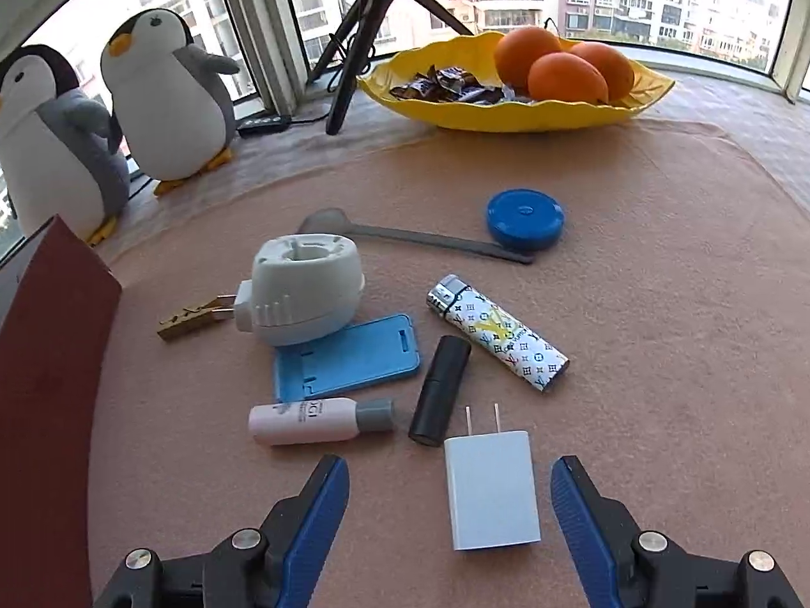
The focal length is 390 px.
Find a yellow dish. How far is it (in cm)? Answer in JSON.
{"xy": [469, 52], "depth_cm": 33.7}
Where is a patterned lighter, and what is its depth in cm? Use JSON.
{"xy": [455, 300], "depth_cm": 20.6}
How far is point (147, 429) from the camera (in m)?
0.193
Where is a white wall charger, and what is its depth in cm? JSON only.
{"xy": [490, 479], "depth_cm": 15.0}
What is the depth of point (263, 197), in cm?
28.8
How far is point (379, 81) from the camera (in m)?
0.295
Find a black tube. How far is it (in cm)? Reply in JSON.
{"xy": [430, 422], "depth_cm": 17.3}
